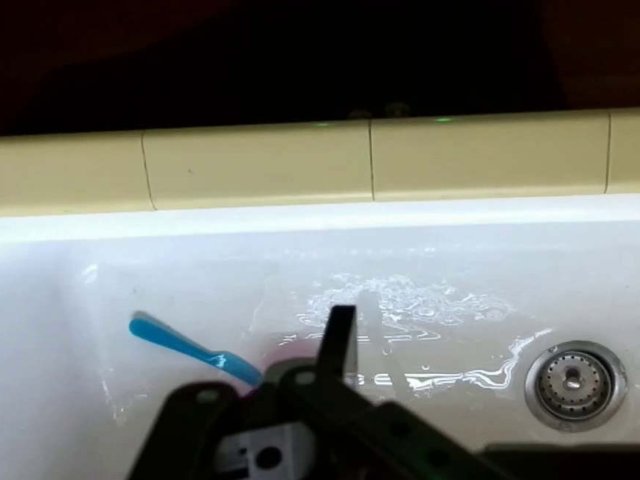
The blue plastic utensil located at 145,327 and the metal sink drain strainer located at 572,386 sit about 47.5 cm from each other.
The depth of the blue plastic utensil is 58.9 cm.
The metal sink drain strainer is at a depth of 60.7 cm.
